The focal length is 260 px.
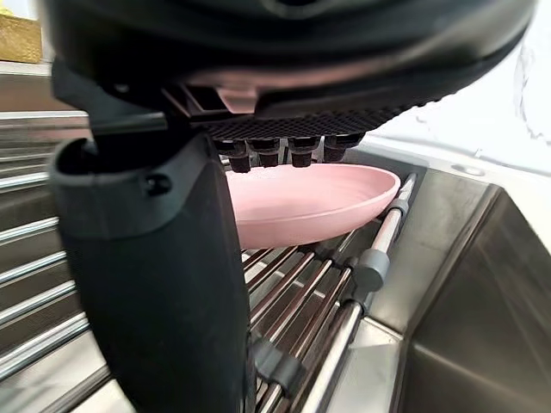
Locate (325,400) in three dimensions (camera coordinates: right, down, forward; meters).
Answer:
(0.021, 0.092, 0.126)

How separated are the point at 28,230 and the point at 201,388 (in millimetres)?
190

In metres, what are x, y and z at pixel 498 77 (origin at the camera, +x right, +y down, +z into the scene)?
(0.277, -0.170, 0.333)

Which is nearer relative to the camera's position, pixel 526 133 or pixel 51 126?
pixel 51 126

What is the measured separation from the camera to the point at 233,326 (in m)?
0.066

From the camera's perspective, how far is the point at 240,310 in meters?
0.069

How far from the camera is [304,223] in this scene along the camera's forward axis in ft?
0.536

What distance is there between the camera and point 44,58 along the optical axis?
78.2 cm

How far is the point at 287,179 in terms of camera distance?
32.5 cm

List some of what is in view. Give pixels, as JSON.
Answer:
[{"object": "pink dish", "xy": [318, 202]}]

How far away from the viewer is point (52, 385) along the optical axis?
150 millimetres

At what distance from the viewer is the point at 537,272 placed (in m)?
0.178

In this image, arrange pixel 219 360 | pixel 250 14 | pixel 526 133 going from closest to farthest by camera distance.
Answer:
1. pixel 250 14
2. pixel 219 360
3. pixel 526 133

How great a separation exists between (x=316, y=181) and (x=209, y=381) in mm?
269

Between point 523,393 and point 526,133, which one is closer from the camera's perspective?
point 523,393

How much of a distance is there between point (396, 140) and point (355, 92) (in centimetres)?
39.6

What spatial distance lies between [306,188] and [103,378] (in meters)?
0.238

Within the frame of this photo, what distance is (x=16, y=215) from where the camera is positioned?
220mm
